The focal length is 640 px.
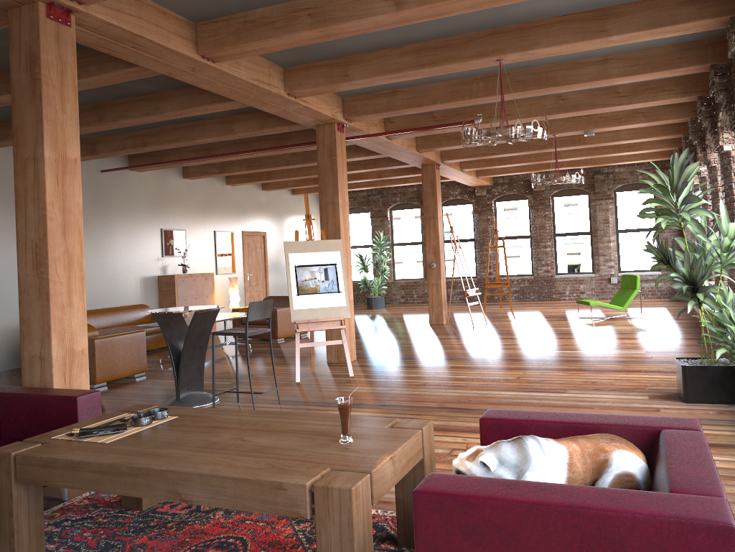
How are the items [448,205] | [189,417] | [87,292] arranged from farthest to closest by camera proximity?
1. [448,205]
2. [87,292]
3. [189,417]

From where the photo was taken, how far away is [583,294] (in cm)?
1576

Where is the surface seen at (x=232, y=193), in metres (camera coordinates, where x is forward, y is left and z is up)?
(14.30, 3.04, 1.19)

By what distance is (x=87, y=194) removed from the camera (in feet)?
34.5

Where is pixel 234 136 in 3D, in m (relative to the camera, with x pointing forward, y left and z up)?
(8.94, 1.87, 1.54)

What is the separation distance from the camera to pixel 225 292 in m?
13.9

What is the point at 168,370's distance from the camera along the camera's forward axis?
827 centimetres

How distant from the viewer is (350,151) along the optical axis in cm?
1131

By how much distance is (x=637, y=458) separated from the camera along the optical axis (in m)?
2.25

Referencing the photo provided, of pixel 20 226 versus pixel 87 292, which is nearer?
pixel 20 226

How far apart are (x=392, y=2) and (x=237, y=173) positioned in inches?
323

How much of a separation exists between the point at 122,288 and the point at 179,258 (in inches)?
64.1

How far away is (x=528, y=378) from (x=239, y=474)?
4.80m

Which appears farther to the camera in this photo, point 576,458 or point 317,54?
point 317,54

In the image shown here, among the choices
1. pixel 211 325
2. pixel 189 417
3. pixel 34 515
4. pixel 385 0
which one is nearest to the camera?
pixel 34 515

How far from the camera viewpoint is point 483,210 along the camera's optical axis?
54.9 feet

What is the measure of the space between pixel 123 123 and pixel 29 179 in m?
3.88

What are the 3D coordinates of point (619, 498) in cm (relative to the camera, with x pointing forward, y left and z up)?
(178, -71, -70)

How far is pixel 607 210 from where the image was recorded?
51.0 feet

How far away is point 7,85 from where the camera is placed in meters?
6.32

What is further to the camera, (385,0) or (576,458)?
(385,0)

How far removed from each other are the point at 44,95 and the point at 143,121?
371cm

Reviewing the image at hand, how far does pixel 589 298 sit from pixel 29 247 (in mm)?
13944
